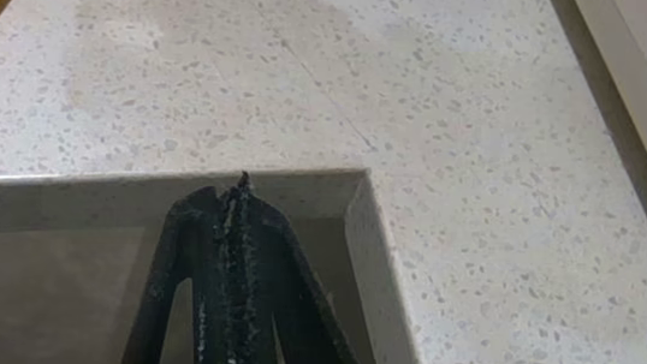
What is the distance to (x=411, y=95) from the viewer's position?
340 mm

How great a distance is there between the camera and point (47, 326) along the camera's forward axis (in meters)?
1.236

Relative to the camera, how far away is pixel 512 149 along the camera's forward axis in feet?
1.110

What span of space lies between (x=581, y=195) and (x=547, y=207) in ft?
0.055

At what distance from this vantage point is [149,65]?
1.033ft

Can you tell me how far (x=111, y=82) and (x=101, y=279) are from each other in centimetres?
106.2

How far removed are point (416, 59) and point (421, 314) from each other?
11.9 cm

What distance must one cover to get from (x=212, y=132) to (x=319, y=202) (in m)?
0.053

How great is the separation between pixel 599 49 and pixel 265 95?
142 mm

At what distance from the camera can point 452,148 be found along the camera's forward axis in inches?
13.05

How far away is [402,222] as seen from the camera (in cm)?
30.6

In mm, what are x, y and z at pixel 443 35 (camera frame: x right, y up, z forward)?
(49, 63, 362)

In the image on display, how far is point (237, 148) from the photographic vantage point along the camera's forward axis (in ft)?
1.000

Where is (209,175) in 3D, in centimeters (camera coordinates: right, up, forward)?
(-4.5, 0.2, 29.8)

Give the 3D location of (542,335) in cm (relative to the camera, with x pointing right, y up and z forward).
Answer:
(7.6, -5.6, 29.3)

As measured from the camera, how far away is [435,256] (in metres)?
0.302

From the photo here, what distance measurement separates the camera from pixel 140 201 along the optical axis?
0.991ft

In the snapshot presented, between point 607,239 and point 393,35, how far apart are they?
12.0 cm
